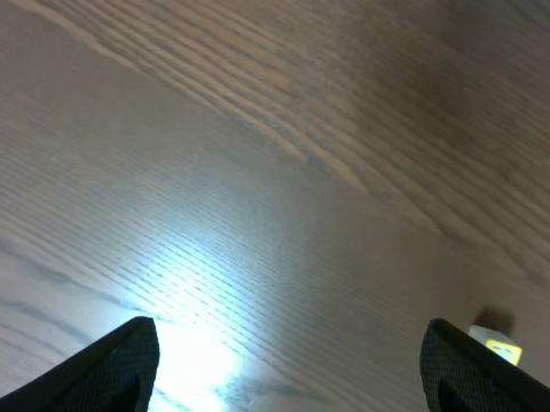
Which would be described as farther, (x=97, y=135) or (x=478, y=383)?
(x=97, y=135)

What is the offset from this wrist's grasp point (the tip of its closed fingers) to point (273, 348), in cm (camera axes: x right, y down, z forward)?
(-0.3, 9.5, 23.9)

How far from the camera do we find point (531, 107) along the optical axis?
30.8cm

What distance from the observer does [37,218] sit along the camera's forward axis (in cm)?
33.1

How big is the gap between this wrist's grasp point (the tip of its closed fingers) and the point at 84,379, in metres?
0.046

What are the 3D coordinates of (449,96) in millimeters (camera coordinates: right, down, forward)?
(148, -93, 309)

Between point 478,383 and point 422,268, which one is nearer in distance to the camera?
point 478,383

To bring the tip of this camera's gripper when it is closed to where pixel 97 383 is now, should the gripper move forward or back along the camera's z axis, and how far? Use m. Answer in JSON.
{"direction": "back", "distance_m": 0.024}

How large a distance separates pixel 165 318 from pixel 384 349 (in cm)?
19.9

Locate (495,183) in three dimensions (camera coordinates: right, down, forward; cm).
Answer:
(19.1, -1.9, 31.4)

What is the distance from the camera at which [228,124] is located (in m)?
0.318

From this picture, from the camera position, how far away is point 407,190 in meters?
0.318

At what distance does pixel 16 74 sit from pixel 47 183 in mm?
95

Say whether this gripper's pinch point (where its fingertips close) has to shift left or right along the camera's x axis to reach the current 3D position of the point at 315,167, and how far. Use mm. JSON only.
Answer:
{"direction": "right", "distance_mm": 33}

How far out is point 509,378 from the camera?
0.062m

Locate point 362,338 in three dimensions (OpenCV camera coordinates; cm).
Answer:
(7.9, 11.9, 33.1)

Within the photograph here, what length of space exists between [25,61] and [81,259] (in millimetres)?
176

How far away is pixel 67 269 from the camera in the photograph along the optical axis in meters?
0.334

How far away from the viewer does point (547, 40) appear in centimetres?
30.3

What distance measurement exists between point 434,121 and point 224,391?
30.4cm

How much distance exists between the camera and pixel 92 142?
0.323 m

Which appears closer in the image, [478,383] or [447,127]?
[478,383]

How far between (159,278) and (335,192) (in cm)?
17.2

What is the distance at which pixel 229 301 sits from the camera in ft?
1.089

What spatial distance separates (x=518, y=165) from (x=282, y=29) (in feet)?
0.763
